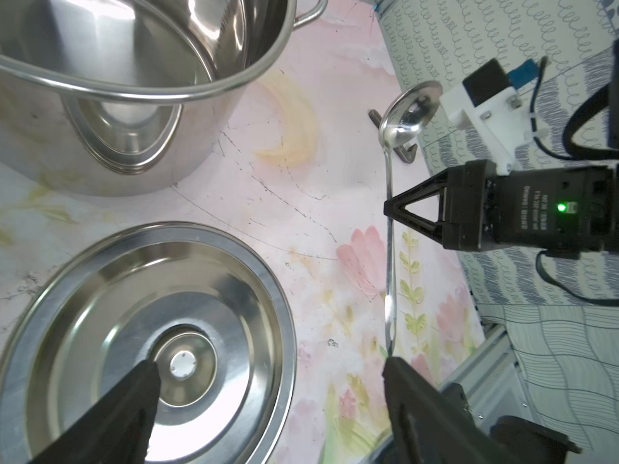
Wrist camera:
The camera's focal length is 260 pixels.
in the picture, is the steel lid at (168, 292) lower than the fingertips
No.

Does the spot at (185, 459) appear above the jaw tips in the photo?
No.

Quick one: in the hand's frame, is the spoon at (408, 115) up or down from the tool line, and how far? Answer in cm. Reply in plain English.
The TCP, moving up or down in gripper coordinates to center on the spoon at (408, 115), needs to go 6.1 cm up.

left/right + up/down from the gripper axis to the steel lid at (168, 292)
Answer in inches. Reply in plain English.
To center the steel lid at (168, 292) on the tool axis, the gripper moves 3.9 in to the left and 3.2 in down.

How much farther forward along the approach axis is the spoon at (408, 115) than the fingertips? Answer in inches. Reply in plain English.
Along where the gripper points, the separation between its tips and the spoon at (408, 115) is 9.4 in.

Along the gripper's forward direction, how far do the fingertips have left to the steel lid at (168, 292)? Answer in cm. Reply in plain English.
In the gripper's forward direction, the gap from the tips to the steel lid at (168, 292) measures 13.8 cm.

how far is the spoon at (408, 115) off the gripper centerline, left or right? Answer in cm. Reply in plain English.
The sideways correction needed to align the end effector with the spoon at (408, 115) is 14.9 cm to the right.

